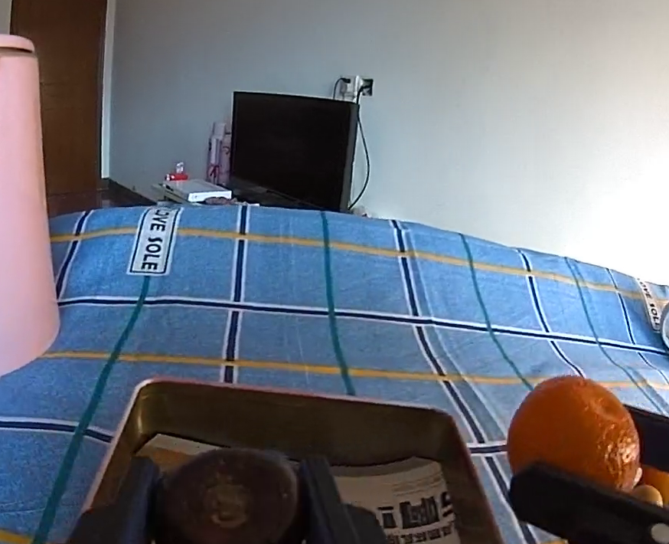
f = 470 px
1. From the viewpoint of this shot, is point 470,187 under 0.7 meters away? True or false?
false
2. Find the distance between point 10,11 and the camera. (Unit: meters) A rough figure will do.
approximately 2.8 meters
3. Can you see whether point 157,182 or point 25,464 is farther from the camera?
point 157,182
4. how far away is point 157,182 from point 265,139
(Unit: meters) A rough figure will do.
approximately 1.6 meters
